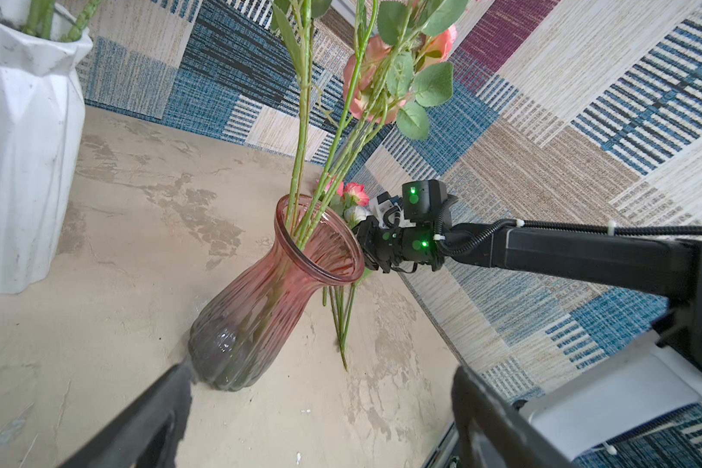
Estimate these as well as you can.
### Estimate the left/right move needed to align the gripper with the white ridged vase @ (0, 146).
left by 20.9 cm

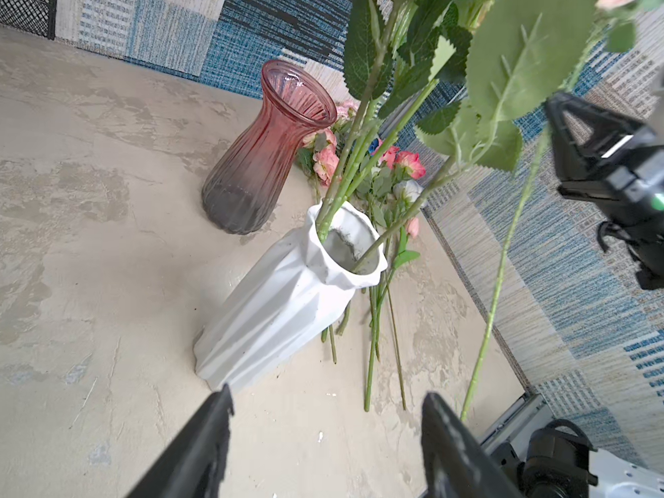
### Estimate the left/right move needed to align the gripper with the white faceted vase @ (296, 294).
left by 1.9 cm

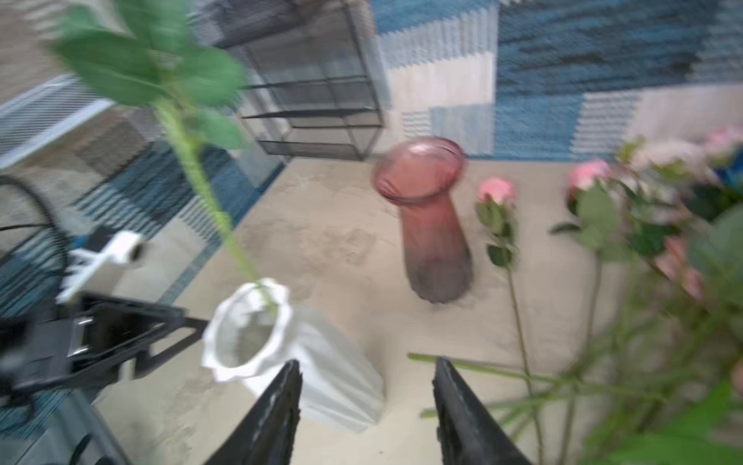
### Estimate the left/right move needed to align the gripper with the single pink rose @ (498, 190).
right by 23.0 cm

